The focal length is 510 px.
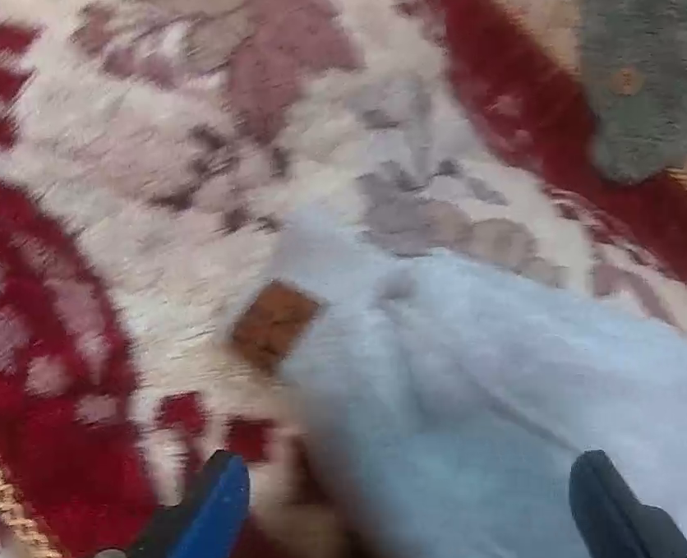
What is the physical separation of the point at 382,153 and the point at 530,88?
0.570 feet

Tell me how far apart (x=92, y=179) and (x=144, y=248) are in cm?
4.0

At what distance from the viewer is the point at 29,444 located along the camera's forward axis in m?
0.157

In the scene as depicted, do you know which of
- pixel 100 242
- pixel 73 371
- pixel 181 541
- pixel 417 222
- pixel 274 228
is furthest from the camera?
pixel 417 222

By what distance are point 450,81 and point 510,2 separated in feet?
0.435

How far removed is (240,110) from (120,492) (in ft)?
0.622

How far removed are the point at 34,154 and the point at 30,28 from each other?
0.076 meters

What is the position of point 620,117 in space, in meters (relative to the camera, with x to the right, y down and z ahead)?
(0.222, -0.139, 0.358)

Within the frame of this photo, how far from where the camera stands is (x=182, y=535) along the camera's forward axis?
0.078 m

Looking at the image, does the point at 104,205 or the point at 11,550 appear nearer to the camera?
the point at 11,550

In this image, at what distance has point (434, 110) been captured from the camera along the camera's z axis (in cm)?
35.2

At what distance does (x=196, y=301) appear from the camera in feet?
0.713

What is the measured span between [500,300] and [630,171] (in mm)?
274

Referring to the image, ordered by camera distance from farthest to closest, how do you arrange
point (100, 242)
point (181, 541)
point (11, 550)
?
point (100, 242) > point (11, 550) > point (181, 541)

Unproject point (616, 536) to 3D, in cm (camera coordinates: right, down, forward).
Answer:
(4.8, 4.6, 7.2)

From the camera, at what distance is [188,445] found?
170 mm

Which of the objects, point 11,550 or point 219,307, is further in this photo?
point 219,307

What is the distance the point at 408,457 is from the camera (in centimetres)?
13.5

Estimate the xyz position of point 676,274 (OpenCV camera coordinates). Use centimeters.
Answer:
(25.3, -0.8, 32.7)

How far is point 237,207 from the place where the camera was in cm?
25.3

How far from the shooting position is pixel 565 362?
0.156 m

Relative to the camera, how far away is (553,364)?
155mm

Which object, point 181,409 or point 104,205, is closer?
point 181,409
